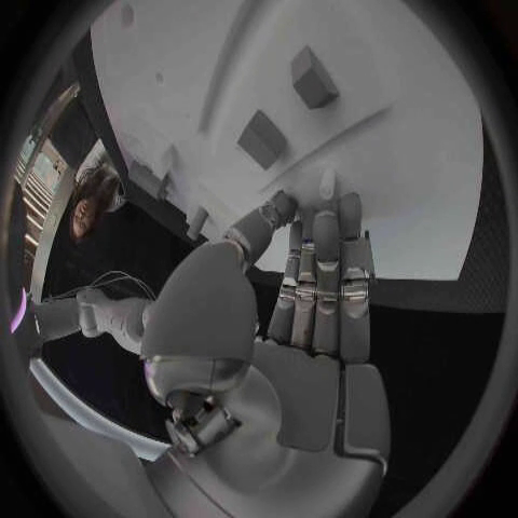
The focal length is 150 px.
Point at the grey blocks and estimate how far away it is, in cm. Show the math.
Pixel: (262, 139)
Opposite edges: (247, 124), (280, 157)
Span in the image = √((280 − 247)² + (157 − 124)²) = 47 px
Actual span ≈ 2.2 cm
Depth = focal length × actual span ÷ span in the image = 150 × 2.2 ÷ 47 = 7.0 cm
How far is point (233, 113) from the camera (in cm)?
7.2
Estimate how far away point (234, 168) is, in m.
0.12
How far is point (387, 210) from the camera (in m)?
0.08
